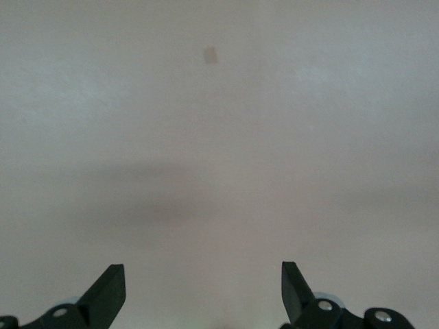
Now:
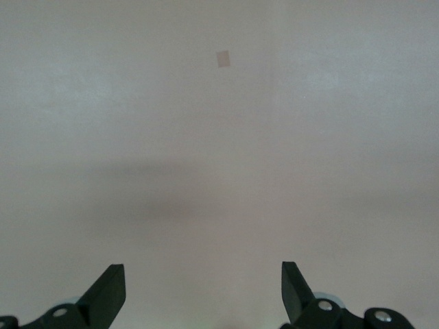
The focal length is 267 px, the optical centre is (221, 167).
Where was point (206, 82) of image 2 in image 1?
[193, 79]
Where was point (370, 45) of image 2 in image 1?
[358, 39]
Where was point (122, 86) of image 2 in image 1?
[108, 85]
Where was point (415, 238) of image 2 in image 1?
[407, 232]
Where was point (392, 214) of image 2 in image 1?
[384, 209]
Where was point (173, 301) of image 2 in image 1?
[165, 303]
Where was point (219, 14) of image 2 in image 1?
[205, 10]
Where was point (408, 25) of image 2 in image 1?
[394, 19]
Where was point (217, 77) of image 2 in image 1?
[204, 74]
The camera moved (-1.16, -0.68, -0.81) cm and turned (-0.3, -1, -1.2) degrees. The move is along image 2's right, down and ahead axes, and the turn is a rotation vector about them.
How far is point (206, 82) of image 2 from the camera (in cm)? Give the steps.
Match in image 1: (193, 79)
Lens distortion: small
Corrected for the turn = (193, 79) rotated by (0.3, 1, 1.2) degrees = (200, 77)
Shift in x = 200 - 206 = -6 px, too small to triangulate
Estimated depth ≈ 53.0 cm
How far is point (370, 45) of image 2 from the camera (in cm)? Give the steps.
Match in image 1: (358, 39)
Lens distortion: small
Corrected for the turn = (358, 39) rotated by (0.3, 1, 1.2) degrees = (367, 39)
Shift in y = 39 - 45 = -6 px, too small to triangulate
Estimated depth ≈ 49.6 cm
